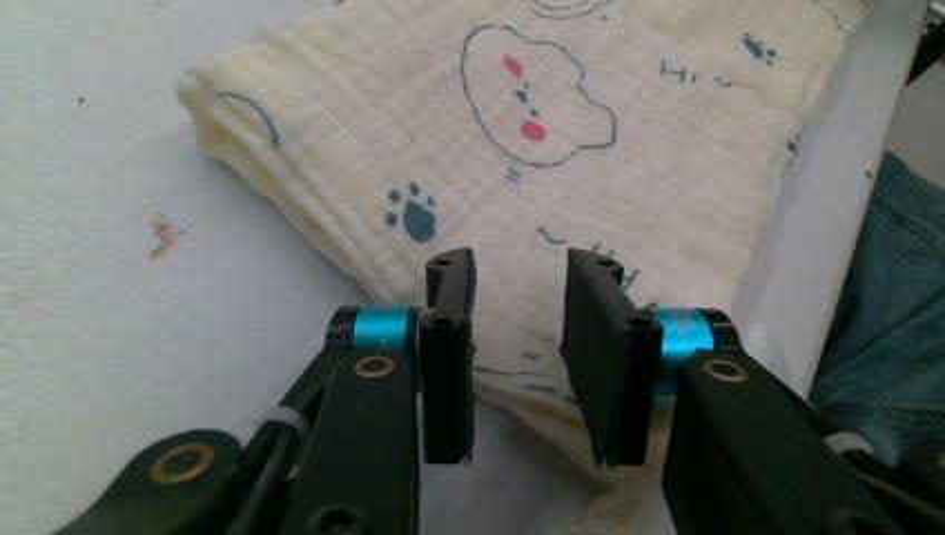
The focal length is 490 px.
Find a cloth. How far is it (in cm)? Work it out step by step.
Location: (522, 128)
Edge pixels: (258, 38), (743, 273)
Span in pixels = √((743 - 258)² + (273 - 38)²) = 539 px
Real span ≈ 14.2 cm
Distance from the camera = focal length · real span / span in pixels = 490 · 14.2 / 539 = 12.9 cm
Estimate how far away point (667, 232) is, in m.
0.132
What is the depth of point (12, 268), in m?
0.107
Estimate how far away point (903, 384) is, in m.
0.227
